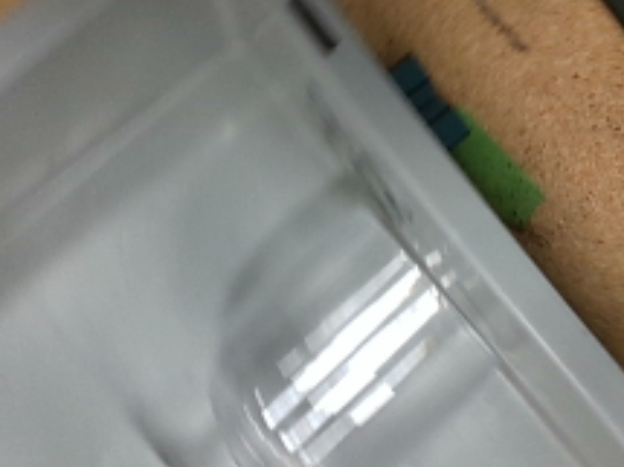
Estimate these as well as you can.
Tell me how far into the scene the surface at (245, 239) sits, measured from the camera. Report lengths in inches.
Answer:
15.1 inches
Now find how far the surface at (111, 387) is from the bin @ (59, 129). Report lengths in inches.
Answer:
4.5 inches
Let me know the depth of the bin @ (59, 129). Report lengths in inches.
Answer:
13.2 inches
